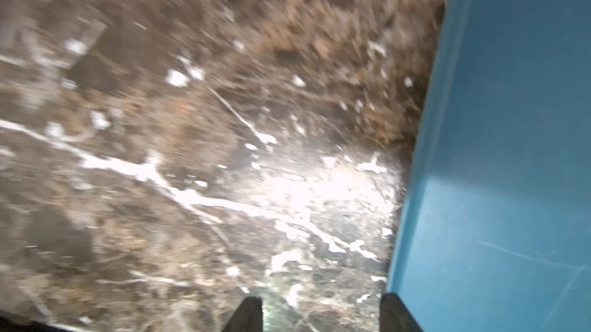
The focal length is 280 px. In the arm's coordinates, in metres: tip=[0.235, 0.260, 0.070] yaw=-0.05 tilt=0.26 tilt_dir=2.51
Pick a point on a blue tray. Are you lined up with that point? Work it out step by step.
Blue tray: pixel (556, 276)
Spot straight below the gripper: (347, 212)
Offset right in the picture ≈ 0.102 m
Offset up in the picture ≈ -0.017 m
Picture right, in the arm's axes = (cos(yaw), sin(yaw)) = (cos(-0.05), sin(-0.05)) = (0.999, -0.050)
Picture up, in the arm's axes = (-sin(yaw), cos(yaw)) = (0.050, 0.999)
Move = offset right · picture right + offset up · picture up = 0.102 · (0.999, -0.050) + (-0.017) · (0.050, 0.999) = (0.101, -0.022) m
Target = tip + move = (0.235, 0.260) + (0.101, -0.022) = (0.336, 0.238) m
Length of the move = √(0.101² + (-0.022)²) = 0.103 m
Lined up (within 0.02 m)? 0.103 ≥ 0.02, so no
